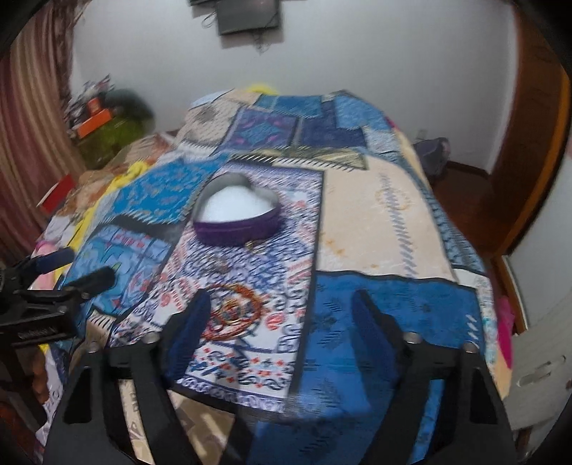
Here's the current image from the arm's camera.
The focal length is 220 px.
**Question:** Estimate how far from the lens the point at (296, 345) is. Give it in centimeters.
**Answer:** approx. 14.0 cm

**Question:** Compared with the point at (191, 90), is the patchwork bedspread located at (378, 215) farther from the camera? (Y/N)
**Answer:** N

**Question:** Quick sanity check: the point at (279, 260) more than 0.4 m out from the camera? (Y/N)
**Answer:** N

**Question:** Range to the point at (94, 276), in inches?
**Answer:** approx. 4.7 in

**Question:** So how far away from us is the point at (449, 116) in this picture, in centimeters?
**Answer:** approx. 111.0 cm

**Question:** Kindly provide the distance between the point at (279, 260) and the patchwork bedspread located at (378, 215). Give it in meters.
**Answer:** approx. 0.149 m

